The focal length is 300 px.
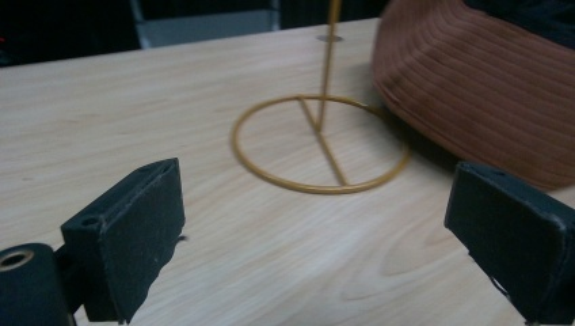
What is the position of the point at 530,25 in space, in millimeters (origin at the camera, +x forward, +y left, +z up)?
(210, -175, 99)

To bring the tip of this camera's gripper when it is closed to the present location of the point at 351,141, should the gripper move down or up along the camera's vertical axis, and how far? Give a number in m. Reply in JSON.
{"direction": "up", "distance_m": 0.027}

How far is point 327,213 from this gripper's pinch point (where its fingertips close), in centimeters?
9.3

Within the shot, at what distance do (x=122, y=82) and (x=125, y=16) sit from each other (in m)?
1.342

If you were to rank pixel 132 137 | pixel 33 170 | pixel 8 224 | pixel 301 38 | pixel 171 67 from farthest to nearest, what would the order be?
pixel 301 38 → pixel 171 67 → pixel 132 137 → pixel 33 170 → pixel 8 224

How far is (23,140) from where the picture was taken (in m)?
0.265

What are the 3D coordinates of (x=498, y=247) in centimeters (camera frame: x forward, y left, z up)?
(7.6, -5.5, -2.2)

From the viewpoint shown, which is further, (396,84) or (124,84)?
(124,84)

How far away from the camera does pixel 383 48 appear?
0.990ft

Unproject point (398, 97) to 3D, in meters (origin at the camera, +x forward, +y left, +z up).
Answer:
(0.250, -0.094, 0.056)

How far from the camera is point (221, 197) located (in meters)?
0.211

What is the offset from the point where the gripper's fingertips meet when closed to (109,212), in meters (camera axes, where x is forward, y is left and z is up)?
(-0.050, 0.048, -0.003)

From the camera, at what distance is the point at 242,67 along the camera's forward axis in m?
0.419

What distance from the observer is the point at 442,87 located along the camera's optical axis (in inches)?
9.01

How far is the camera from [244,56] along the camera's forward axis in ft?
1.487

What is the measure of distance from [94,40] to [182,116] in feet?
4.741

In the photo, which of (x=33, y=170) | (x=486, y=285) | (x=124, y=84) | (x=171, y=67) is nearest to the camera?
(x=486, y=285)

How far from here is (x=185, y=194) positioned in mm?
213

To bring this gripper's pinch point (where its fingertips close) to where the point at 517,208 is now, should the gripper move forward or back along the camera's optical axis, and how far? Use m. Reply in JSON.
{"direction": "back", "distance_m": 0.043}

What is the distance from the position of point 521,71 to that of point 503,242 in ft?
0.627

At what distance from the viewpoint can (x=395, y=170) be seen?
0.772 ft

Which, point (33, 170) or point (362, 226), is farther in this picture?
point (33, 170)

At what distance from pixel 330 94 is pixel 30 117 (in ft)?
1.048

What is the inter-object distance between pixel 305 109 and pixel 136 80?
228mm

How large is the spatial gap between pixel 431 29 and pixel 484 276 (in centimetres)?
20.2

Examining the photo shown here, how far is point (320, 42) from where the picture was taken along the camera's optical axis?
0.513 m
